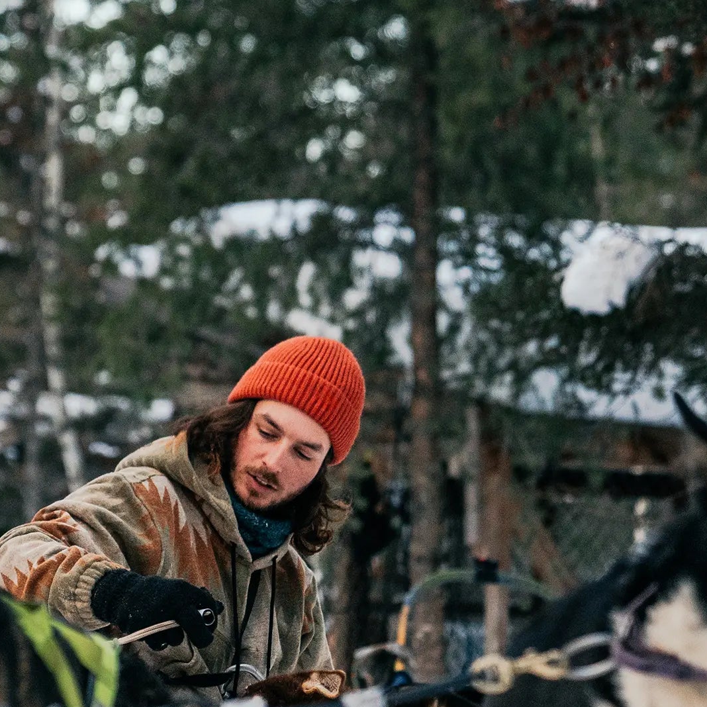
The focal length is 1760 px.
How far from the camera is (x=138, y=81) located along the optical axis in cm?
1394

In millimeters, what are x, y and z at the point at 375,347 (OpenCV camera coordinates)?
(163, -45, 13774)

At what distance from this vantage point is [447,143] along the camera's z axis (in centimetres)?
1326

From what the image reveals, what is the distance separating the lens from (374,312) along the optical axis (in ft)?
45.5

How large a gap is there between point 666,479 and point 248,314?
11.4 feet

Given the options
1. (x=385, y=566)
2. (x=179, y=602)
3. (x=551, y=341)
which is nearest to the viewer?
(x=179, y=602)

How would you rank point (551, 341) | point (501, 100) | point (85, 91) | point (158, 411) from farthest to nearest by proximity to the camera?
1. point (85, 91)
2. point (158, 411)
3. point (501, 100)
4. point (551, 341)

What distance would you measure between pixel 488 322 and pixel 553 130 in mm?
2163

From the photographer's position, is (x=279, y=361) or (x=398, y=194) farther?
(x=398, y=194)

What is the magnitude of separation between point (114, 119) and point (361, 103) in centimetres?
630

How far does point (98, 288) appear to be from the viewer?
17.6 metres

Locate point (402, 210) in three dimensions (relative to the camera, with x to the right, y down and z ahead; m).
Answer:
(0.37, -1.08, 13.65)

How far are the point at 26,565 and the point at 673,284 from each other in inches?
232

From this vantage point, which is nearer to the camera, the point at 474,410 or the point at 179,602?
the point at 179,602

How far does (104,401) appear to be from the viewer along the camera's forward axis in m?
21.9

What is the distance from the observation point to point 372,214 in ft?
45.2

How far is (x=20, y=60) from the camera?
1992cm

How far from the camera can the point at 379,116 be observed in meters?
13.9

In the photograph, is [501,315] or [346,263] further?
[346,263]

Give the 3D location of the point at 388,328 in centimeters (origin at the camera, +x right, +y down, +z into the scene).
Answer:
(27, -19, 1382)

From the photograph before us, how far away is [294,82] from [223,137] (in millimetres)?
697

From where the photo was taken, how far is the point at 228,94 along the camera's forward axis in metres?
13.8

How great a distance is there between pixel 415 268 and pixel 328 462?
26.1 ft
